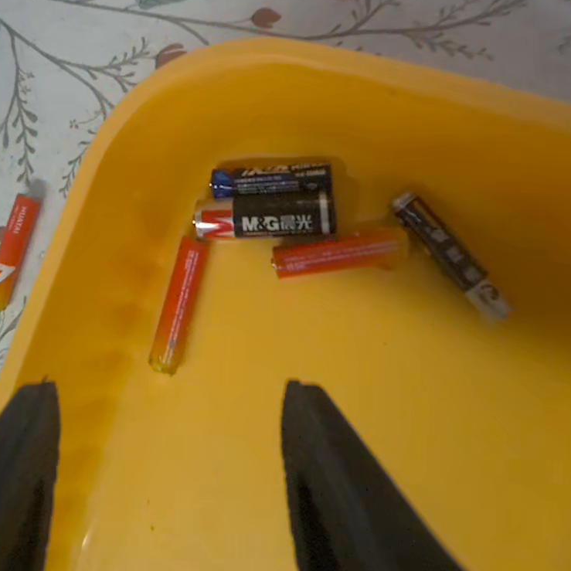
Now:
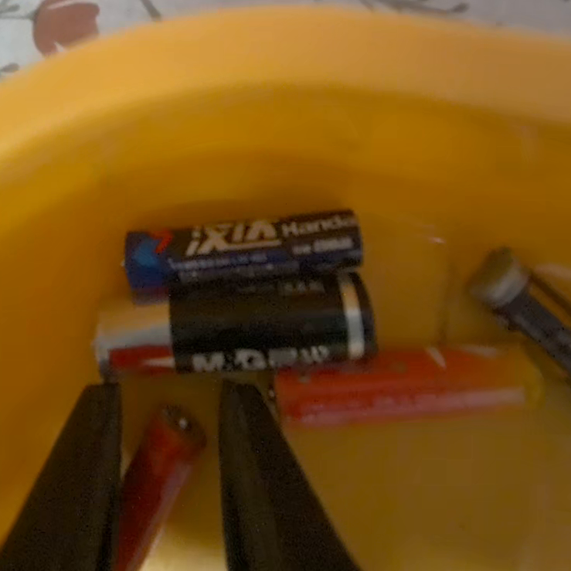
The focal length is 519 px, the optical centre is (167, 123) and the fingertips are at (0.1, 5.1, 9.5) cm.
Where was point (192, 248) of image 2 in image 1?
[244, 173]
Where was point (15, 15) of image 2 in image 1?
[147, 57]
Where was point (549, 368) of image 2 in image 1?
[419, 246]
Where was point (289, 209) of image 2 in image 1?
[297, 160]
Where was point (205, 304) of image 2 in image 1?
[250, 198]
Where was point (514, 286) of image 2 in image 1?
[406, 200]
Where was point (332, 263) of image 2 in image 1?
[316, 183]
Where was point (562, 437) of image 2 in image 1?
[418, 281]
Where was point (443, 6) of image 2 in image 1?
[367, 54]
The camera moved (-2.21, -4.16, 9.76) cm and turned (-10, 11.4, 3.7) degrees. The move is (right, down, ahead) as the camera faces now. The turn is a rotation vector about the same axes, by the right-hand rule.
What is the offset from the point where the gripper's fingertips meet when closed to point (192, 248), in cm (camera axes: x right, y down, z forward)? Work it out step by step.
Same point in image 1: (244, 173)
Lens distortion: small
With the camera's turn undone = (244, 173) rotated by (10, -11.4, -3.7) degrees = (140, 80)
Disparity in y = 80 - 248 = -168 px
Pixels from centre = 80 - 123 = -43 px
Depth = (focal length * move down - pixels from centre * move ahead) / disparity = (519 * (-4.16) - (-43) * 9.76) / (-168) = (-2159.04 - (-419.68)) / (-168) = -1739.36 / (-168) = 10.4 cm
Right of the camera ~ 0.5 cm
Down from the camera ~ 2.3 cm
Offset = (right, down, depth) - fingertips = (0.5, 2.3, 10.4) - (0.1, 5.1, 9.5) = (0.4, -2.8, 0.9) cm
Between the fingers? no
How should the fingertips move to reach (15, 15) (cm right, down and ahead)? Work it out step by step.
Same point in image 1: (147, 57)
Lens distortion: small
With the camera's turn undone = (147, 57) rotated by (10, -11.4, -3.7) degrees = (31, -37)
Disparity in y = -37 - 15 = -52 px
Pixels from centre = -37 - 123 = -160 px
Depth = (focal length * move down - pixels from centre * move ahead) / disparity = (519 * (-4.16) - (-160) * 9.76) / (-52) = (-2159.04 - (-1561.6)) / (-52) = -597.44 / (-52) = 11.5 cm
Right of the camera ~ -3.4 cm
Down from the camera ~ -2.2 cm
Offset = (right, down, depth) - fingertips = (-3.4, -2.2, 11.5) - (0.1, 5.1, 9.5) = (-3.5, -7.3, 2.0) cm
Between the fingers? no
